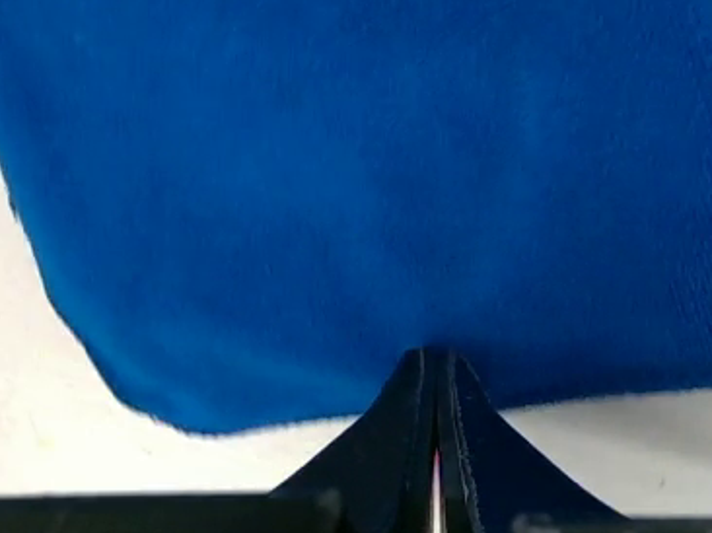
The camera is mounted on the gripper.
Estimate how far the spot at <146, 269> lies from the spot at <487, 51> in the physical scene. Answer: 8.9 cm
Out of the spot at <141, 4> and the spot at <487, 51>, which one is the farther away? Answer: the spot at <141, 4>
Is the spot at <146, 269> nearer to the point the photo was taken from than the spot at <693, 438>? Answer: nope
